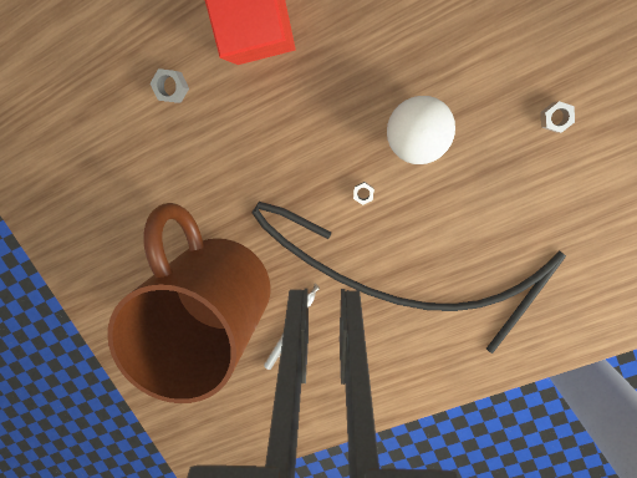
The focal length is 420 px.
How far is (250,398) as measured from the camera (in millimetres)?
344

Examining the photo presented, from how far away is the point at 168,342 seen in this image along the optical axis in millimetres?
284

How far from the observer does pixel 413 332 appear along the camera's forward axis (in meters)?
0.312

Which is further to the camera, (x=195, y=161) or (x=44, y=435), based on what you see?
(x=44, y=435)

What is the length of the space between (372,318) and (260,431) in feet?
0.463

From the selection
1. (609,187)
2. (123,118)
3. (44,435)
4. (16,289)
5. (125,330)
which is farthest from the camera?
(44,435)

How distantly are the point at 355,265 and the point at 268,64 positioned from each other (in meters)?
0.147

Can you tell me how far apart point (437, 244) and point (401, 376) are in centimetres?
10.8

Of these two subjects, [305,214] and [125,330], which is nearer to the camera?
[125,330]

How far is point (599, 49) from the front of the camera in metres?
0.248

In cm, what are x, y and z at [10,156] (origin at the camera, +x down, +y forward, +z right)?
(-6.0, 30.6, -22.4)

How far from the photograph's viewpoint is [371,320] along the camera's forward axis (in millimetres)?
313

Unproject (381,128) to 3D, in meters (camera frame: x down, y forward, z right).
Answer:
(-0.072, 0.274, 0.041)

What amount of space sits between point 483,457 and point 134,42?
119.8cm

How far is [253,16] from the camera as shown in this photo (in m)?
0.227

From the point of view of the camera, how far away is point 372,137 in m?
0.276

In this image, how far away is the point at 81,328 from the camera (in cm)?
34.2
